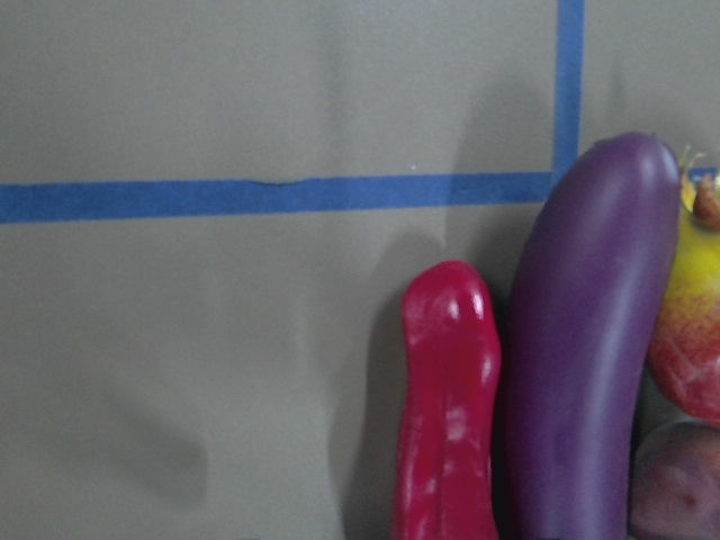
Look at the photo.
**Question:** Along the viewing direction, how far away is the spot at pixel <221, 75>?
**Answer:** 14 cm

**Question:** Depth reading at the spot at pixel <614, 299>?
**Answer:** 14 cm

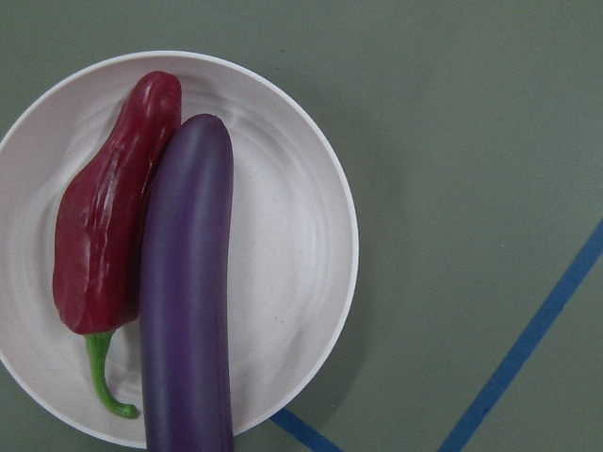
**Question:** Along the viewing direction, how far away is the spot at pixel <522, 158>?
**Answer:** 24 cm

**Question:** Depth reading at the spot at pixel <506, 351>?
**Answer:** 23 cm

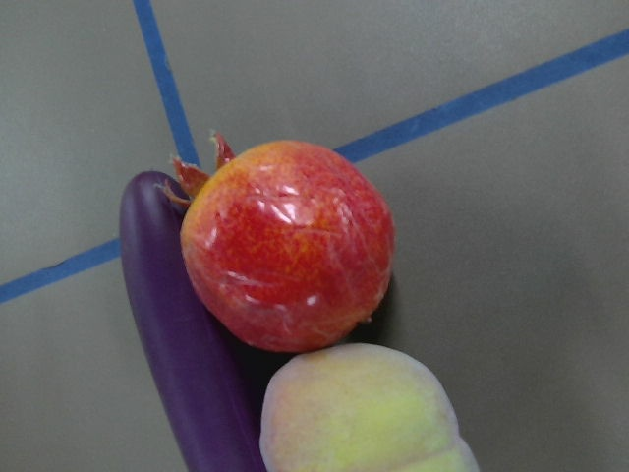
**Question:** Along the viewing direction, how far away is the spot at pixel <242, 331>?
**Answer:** 16 cm

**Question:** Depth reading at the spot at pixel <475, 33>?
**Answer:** 20 cm

